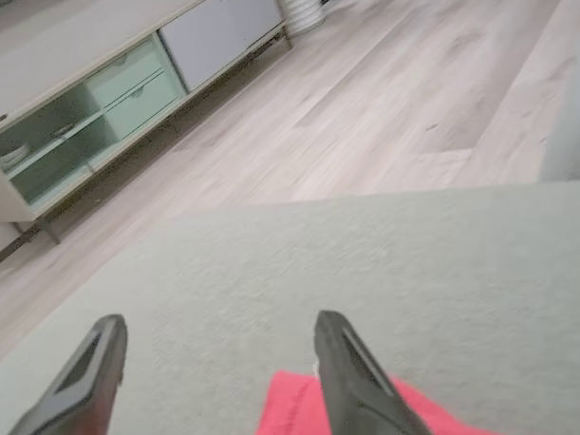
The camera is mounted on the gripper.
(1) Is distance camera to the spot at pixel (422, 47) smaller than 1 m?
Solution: No.
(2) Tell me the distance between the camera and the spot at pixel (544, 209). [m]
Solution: The camera is 0.320 m from the spot at pixel (544, 209).
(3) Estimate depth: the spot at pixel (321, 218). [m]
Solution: The camera is 0.425 m from the spot at pixel (321, 218).
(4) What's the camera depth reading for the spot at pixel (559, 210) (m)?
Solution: It's about 0.312 m away.
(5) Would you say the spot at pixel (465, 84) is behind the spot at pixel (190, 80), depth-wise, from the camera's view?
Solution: No.
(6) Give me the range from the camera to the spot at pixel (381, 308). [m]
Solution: The camera is 0.280 m from the spot at pixel (381, 308).
